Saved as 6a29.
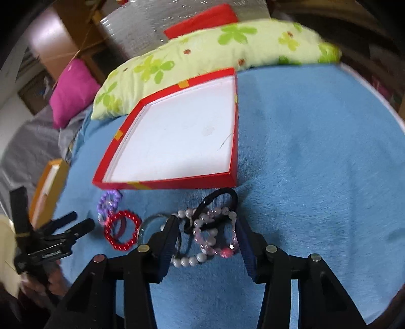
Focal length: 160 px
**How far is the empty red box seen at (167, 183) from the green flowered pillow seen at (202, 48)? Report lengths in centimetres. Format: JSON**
{"answer_cm": 35.0}

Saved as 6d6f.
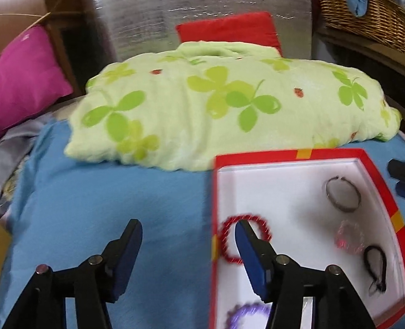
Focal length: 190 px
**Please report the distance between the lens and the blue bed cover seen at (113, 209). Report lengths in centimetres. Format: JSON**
{"answer_cm": 25.2}

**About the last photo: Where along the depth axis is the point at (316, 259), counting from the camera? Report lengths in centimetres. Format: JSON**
{"answer_cm": 16.3}

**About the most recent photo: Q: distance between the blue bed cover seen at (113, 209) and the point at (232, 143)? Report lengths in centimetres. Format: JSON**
{"answer_cm": 20.7}

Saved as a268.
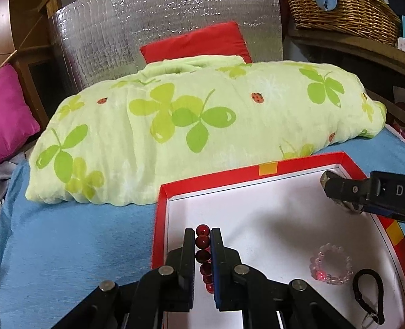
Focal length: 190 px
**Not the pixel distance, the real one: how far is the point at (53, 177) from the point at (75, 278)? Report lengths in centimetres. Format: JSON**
{"answer_cm": 14.8}

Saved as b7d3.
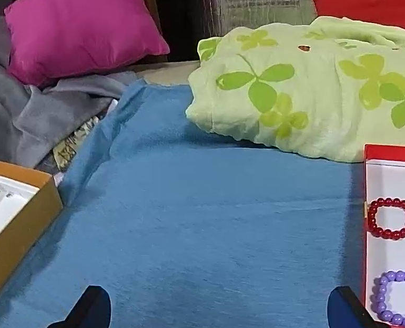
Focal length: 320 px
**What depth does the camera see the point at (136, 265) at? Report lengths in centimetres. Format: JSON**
{"answer_cm": 31.5}

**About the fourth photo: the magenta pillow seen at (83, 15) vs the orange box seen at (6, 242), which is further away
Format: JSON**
{"answer": "magenta pillow"}

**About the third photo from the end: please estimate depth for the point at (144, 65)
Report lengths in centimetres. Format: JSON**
{"answer_cm": 33.5}

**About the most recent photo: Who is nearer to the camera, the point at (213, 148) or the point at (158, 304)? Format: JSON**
{"answer": "point at (158, 304)"}

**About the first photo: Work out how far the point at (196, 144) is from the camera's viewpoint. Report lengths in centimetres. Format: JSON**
{"answer_cm": 21.9}

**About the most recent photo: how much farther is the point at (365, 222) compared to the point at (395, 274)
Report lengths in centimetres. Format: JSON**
{"answer_cm": 4.1}

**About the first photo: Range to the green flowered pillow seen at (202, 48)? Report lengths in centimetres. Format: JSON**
{"answer_cm": 28.7}

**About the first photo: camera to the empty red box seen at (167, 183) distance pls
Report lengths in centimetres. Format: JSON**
{"answer_cm": 17.9}

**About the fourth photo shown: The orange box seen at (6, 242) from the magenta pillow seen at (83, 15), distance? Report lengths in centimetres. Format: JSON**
{"answer_cm": 55.7}

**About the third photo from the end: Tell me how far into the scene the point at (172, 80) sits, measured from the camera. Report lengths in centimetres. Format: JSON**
{"answer_cm": 29.4}

